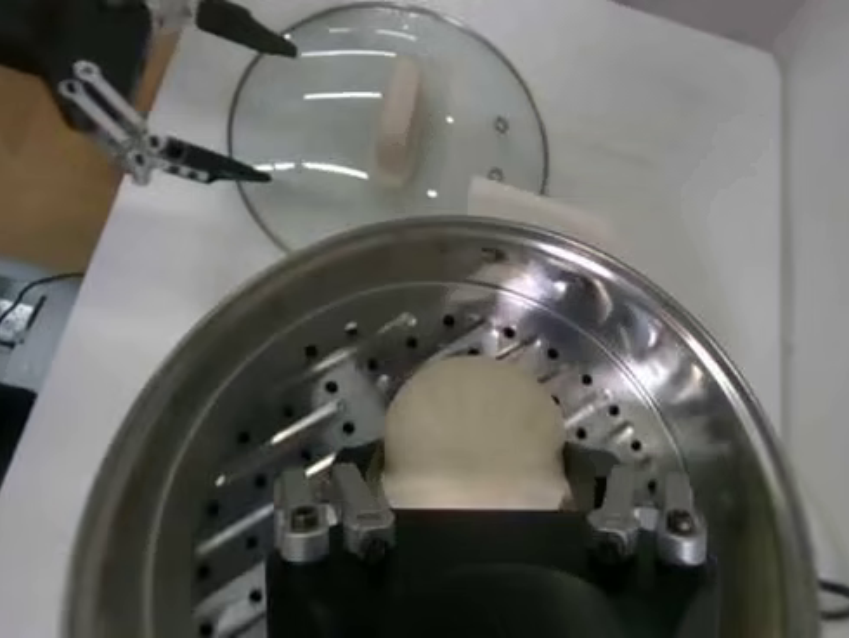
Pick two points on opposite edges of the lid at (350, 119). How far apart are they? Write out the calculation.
Real size ≈ 27.3 cm
Opposite edges: (231, 146), (522, 82)
Size in the image = √((522 - 231)² + (146 - 82)²) = 298 px
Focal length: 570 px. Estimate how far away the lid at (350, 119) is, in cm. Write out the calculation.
Depth = focal length · real size / size in the image = 570 · 27.3 / 298 = 52.2 cm
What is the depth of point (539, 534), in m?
0.153
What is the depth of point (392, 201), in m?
0.486
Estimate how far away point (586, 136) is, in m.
0.537
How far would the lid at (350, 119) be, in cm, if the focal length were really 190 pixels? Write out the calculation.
Depth = focal length · real size / size in the image = 190 · 27.3 / 298 = 17.4 cm
